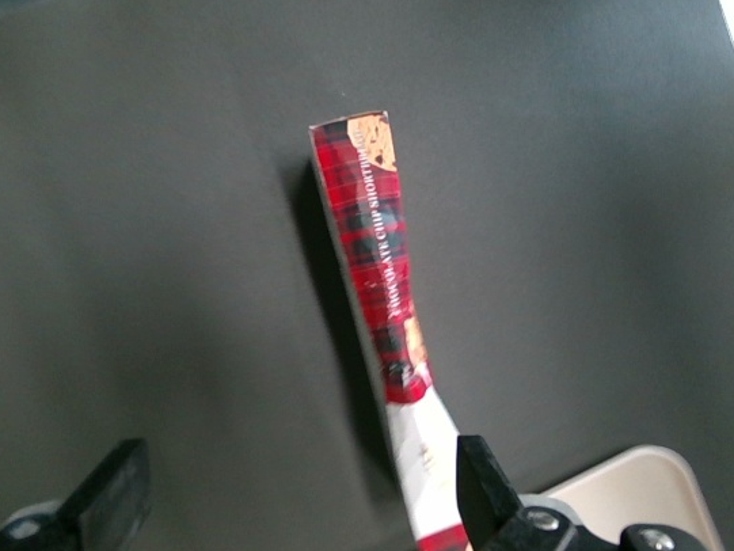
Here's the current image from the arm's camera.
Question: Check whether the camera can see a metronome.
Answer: No.

